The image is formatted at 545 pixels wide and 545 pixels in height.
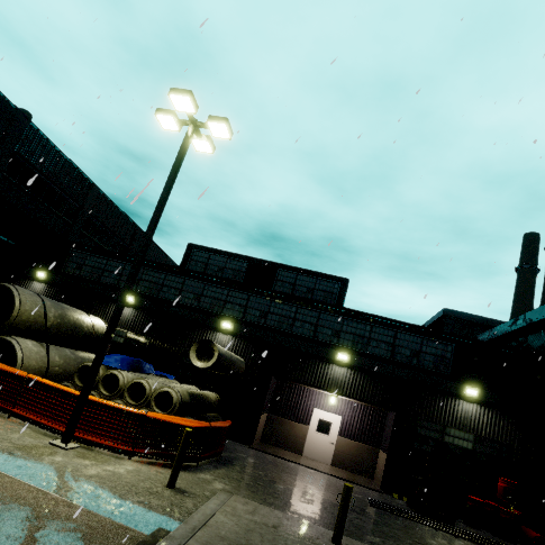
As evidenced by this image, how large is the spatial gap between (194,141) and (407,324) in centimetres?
1262

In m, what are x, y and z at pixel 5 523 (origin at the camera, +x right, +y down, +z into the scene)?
(-3.91, 3.68, 4.92)

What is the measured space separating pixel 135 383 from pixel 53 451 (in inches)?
186

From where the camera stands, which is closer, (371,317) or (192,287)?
(371,317)

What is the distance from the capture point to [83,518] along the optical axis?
18.7 feet

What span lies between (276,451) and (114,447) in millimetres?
10056

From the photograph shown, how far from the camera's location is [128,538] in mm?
5486

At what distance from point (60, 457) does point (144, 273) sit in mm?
13854

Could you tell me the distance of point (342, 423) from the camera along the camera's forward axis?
18.2 meters

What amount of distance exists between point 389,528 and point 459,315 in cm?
3101

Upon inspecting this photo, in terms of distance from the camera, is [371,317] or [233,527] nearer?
[233,527]

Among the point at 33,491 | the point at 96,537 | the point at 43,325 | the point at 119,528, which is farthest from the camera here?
the point at 43,325

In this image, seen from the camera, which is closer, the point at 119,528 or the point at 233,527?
the point at 119,528

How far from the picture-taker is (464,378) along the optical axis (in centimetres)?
1646

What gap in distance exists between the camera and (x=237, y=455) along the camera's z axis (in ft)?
44.9

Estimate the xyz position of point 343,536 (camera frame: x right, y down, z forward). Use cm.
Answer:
(162, 606, 776)

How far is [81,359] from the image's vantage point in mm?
15175

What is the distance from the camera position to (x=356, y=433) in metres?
18.0

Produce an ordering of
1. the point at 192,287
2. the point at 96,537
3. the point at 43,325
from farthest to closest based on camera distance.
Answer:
the point at 192,287 > the point at 43,325 > the point at 96,537

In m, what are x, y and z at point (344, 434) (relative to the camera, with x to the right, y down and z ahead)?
(3.72, 8.46, 18.03)

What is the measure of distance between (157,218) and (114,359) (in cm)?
665

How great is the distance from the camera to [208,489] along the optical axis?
8.67 meters

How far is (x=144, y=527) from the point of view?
5945 millimetres
